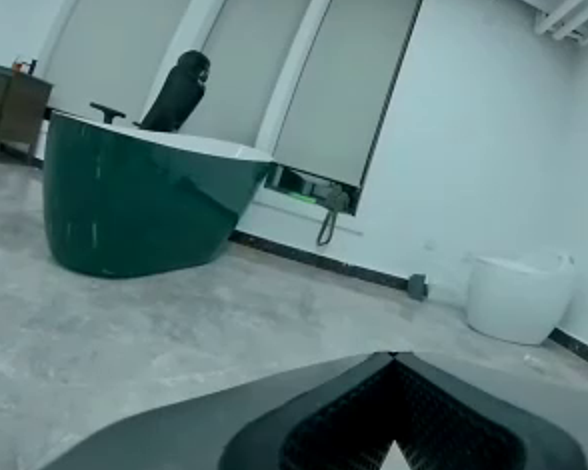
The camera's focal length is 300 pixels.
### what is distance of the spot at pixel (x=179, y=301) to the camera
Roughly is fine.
about 1.1 m

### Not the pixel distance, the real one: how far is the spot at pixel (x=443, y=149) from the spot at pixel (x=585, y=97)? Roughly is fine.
about 1.3 m

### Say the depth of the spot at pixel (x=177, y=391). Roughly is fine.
about 0.7 m

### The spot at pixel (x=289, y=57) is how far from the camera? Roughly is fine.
about 2.1 m

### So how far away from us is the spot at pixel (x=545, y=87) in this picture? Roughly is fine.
about 1.7 m

